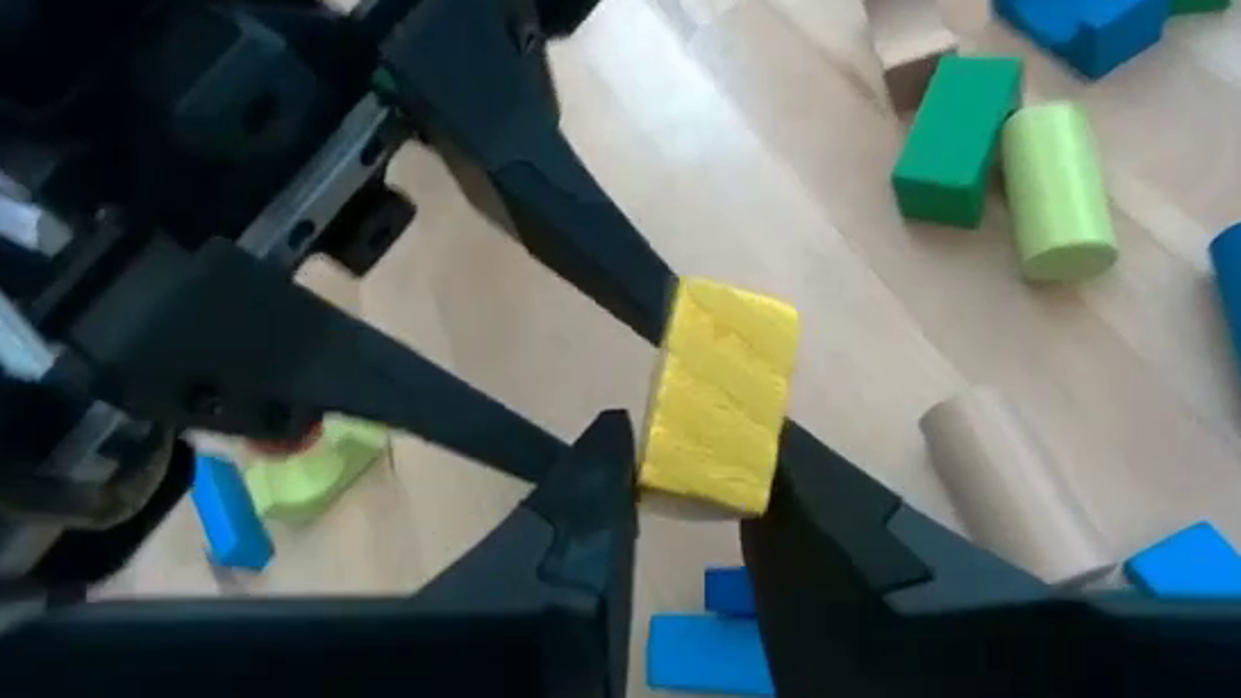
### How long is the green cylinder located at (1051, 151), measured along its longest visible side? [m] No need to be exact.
about 0.07 m

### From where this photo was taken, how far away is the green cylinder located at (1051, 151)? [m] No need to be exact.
about 0.26 m

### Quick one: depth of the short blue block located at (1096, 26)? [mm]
about 269 mm

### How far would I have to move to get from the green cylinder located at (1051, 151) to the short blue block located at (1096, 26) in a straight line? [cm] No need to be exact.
about 6 cm

